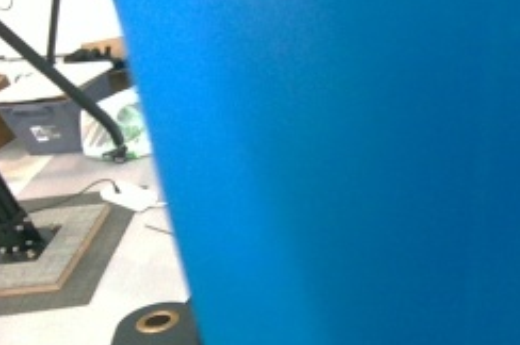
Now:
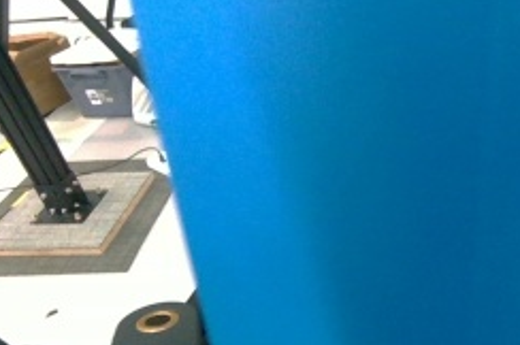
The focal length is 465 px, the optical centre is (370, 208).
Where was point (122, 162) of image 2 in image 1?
[74, 197]
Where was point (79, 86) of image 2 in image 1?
[24, 123]
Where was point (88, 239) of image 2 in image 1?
[44, 276]
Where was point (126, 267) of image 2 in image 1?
[87, 300]
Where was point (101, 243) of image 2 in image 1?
[58, 279]
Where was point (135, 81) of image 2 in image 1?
[83, 115]
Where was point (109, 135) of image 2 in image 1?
[59, 170]
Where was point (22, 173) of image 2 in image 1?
out of view
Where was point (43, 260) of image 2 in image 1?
out of view
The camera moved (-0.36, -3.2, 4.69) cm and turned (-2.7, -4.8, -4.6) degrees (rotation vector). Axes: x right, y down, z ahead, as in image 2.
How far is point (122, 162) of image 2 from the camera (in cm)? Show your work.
Match in image 1: (74, 197)
Lens distortion: small
Without the rotation = (74, 197) rotated by (2.7, 4.8, 4.6) degrees = (128, 155)
Disparity in y = 155 - 162 = -7 px, too small to triangulate
Estimated depth ≈ 179.6 cm
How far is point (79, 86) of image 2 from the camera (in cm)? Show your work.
Match in image 1: (24, 123)
Lens distortion: small
Without the rotation = (24, 123) rotated by (2.7, 4.8, 4.6) degrees = (86, 81)
Disparity in x = 86 - 79 = 7 px, too small to triangulate
Estimated depth ≈ 205.5 cm
